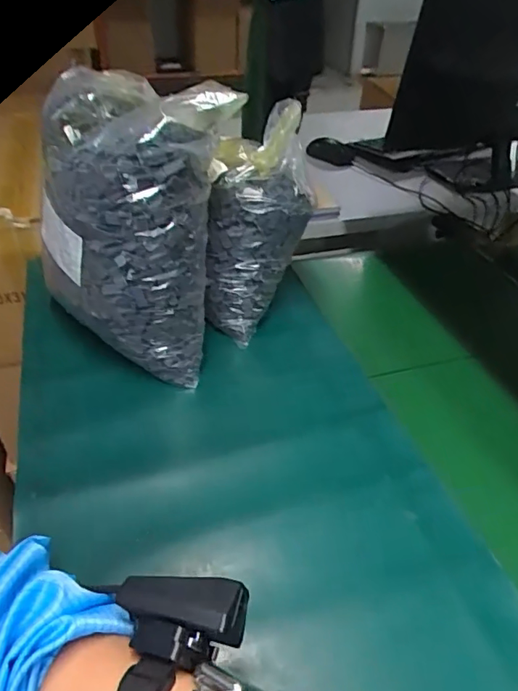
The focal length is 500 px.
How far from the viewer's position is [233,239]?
0.539 m

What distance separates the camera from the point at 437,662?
339mm

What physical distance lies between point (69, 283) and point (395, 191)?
63.7 centimetres

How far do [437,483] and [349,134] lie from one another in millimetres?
983

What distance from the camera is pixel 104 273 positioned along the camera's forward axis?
46.7cm

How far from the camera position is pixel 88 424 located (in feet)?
1.592

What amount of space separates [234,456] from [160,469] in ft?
0.223

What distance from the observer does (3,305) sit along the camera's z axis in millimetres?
755

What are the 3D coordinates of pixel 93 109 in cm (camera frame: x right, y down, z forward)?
(-15.5, -22.0, 46.6)

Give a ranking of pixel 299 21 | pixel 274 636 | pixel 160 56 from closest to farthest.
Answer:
1. pixel 274 636
2. pixel 299 21
3. pixel 160 56

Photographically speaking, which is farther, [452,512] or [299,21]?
[299,21]

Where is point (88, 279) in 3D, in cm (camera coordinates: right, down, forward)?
(-16.3, -6.3, 47.7)

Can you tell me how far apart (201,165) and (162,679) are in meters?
0.391

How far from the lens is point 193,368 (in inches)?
20.81

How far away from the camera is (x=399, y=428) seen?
19.31 inches

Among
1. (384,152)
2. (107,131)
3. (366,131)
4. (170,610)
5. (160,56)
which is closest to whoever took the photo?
(170,610)

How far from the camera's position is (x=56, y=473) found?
1.449ft

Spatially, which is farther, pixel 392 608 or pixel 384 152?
pixel 384 152

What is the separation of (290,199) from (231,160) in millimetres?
78

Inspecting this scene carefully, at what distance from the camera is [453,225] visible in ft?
2.898

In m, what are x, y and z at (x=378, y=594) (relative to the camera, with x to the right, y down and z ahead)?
(0.089, 0.185, 0.371)

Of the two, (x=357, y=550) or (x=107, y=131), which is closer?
(x=357, y=550)

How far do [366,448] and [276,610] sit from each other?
0.168m
